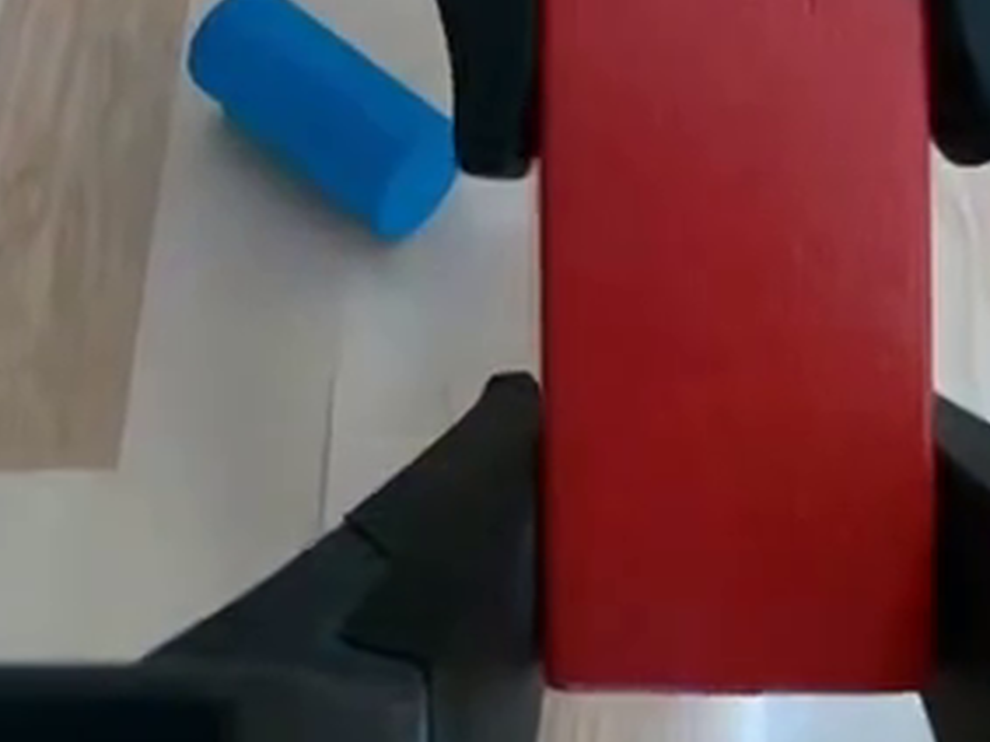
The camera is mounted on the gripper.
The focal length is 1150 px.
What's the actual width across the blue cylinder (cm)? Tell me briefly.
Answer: The blue cylinder is approximately 3.2 centimeters in width.
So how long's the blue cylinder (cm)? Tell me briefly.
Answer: The object referred to as the blue cylinder is roughly 6.7 centimeters long.
